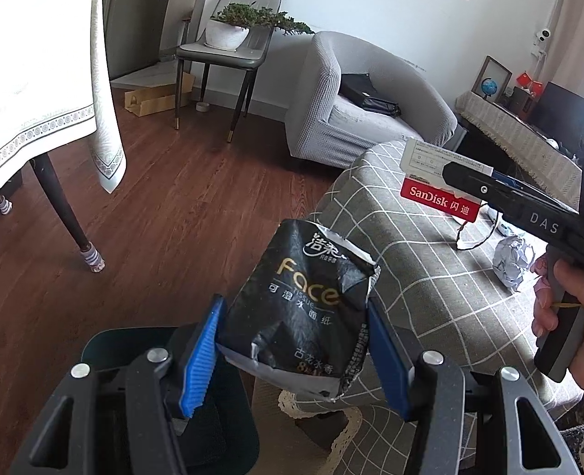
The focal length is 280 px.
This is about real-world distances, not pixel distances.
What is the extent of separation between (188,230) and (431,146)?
0.80 m

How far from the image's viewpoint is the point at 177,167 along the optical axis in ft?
3.56

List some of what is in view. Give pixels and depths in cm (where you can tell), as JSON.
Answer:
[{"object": "dark green bin", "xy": [232, 458]}, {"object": "crumpled black tissue wrapper", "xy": [301, 306], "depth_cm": 10.7}, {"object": "round checked table", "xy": [434, 292], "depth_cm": 19.9}]

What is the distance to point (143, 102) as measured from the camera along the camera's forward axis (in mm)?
1270

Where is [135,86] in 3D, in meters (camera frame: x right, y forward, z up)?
(-1.170, 1.641, 1.111)

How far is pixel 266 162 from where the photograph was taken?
1291 millimetres

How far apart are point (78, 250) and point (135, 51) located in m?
2.12

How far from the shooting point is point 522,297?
237 mm

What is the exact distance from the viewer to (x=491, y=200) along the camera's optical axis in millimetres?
160

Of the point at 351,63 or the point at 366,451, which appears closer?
the point at 366,451

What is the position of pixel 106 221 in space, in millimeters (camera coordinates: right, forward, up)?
(-608, 781, 48)

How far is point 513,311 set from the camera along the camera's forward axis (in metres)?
0.21

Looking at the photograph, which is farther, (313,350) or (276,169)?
(276,169)

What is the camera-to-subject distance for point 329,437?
42.9 cm

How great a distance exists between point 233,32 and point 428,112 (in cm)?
101.6

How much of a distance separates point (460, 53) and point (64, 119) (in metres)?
1.95

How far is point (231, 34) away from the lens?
1078mm

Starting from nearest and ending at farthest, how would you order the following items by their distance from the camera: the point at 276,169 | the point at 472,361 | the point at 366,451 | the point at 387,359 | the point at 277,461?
the point at 387,359 → the point at 472,361 → the point at 366,451 → the point at 277,461 → the point at 276,169
